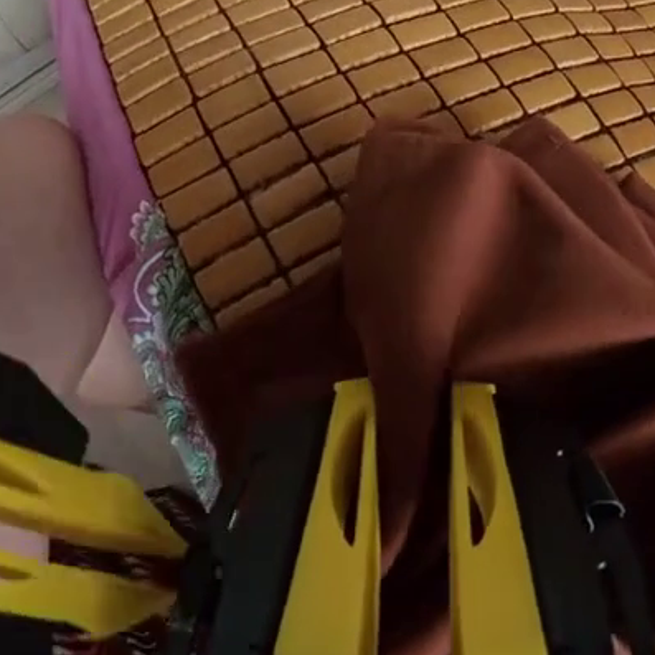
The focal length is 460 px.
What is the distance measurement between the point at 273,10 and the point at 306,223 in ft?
0.484

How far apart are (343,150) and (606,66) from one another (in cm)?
17.3

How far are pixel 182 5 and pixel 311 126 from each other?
138mm

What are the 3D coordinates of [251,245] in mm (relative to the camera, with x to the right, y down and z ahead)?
(-36, -39, 218)

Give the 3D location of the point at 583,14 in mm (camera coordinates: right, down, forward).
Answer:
(155, -213, 237)

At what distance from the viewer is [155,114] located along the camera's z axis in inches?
9.39

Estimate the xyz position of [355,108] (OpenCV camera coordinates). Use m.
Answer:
(0.011, -0.114, 0.228)

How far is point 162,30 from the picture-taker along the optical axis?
0.832ft

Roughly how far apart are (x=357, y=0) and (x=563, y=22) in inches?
5.05

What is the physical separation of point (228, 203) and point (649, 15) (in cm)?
31.5

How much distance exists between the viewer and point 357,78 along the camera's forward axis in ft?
0.762

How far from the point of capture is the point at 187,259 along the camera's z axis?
22.0 centimetres

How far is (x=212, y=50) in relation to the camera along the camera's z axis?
245mm

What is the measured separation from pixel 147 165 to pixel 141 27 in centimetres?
11.1

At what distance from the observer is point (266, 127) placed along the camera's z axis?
230mm

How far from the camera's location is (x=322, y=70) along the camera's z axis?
23.5cm

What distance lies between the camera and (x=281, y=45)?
241 mm

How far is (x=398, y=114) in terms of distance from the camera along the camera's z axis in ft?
0.738
